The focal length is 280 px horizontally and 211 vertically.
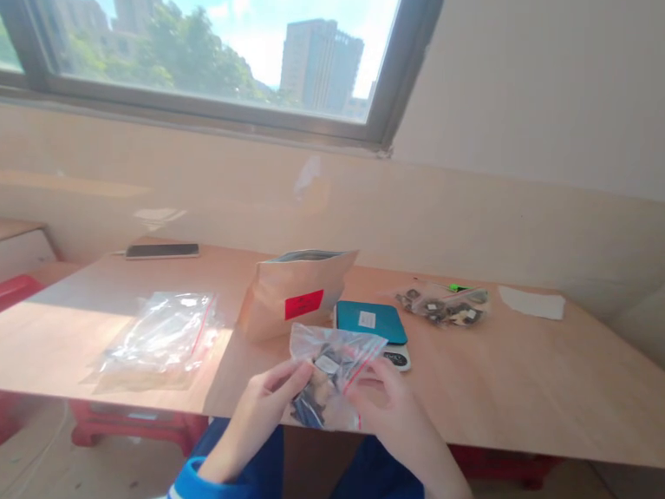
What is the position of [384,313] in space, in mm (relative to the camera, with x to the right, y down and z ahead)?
(105, 175, 561)

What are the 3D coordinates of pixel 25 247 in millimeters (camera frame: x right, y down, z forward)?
(-802, -8, 699)

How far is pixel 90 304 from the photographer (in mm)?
500

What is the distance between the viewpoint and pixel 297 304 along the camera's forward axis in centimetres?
42.6

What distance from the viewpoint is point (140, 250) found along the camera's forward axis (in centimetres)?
66.4

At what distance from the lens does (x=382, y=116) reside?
0.589m

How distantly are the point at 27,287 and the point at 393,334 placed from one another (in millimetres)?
897

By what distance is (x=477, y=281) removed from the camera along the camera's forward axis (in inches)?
31.46

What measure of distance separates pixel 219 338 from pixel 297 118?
597mm

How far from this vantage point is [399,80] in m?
0.551

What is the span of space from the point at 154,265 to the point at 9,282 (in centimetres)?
39.7

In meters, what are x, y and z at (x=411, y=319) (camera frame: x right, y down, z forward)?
(0.166, 0.198, 0.584)

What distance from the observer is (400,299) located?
63.2 centimetres

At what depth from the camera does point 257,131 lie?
23.88 inches

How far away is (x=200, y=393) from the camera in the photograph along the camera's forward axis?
36.2 cm

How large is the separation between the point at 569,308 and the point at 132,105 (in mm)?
1202
